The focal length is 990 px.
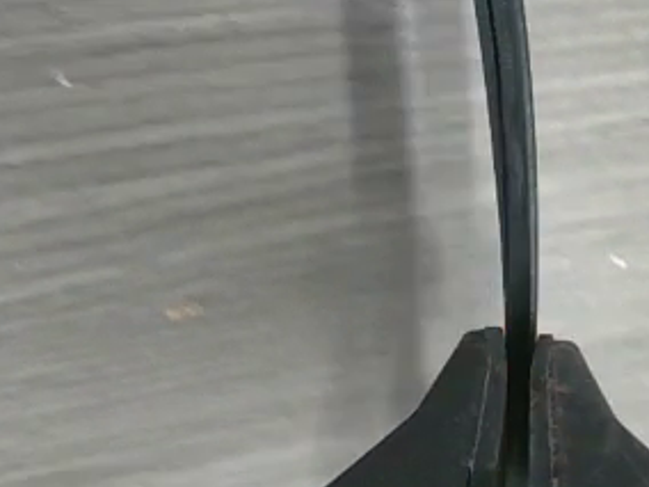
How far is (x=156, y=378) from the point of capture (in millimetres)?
169

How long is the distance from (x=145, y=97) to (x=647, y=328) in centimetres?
9.8

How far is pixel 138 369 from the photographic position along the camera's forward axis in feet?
0.552

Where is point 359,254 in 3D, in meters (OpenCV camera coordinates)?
(0.006, 0.002, 0.168)

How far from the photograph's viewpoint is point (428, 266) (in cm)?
17.0

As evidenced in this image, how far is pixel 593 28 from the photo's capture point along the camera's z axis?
6.34 inches

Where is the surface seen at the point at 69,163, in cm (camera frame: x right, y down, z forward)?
(-3.7, -1.2, 15.7)

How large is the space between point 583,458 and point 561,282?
0.087 m

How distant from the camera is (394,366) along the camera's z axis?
175 millimetres

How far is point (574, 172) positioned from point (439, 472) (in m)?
0.092

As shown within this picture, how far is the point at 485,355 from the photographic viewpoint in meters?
0.128

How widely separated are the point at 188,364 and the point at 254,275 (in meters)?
0.018

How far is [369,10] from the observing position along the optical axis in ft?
0.510

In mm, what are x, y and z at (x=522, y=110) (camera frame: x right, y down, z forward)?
(30, -20, 146)

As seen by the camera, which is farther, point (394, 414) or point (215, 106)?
point (394, 414)

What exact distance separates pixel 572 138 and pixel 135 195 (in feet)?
0.235

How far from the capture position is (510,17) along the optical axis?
14.7cm

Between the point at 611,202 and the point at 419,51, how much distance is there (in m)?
0.044

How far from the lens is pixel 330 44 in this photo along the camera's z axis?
157mm
